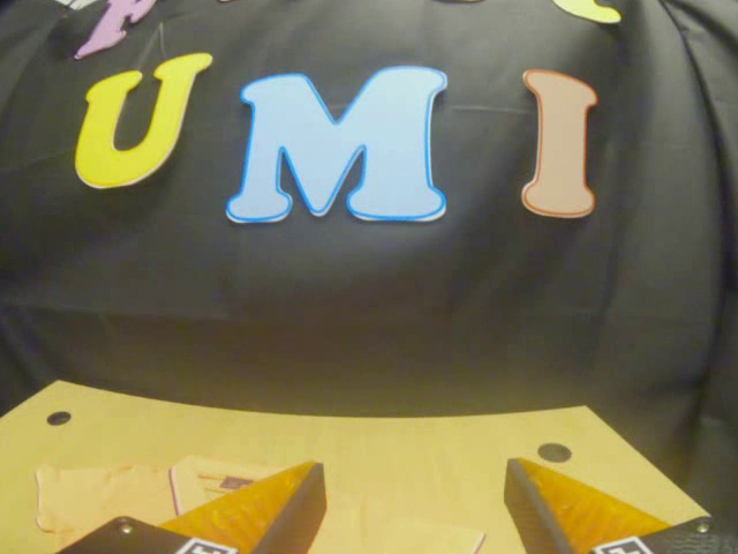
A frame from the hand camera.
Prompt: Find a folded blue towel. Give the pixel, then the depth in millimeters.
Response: not in the image

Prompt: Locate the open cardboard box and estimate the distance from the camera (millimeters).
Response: not in view

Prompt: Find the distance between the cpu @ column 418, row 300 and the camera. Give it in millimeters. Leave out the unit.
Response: no cpu in this image

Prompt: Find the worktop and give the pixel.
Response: column 392, row 436

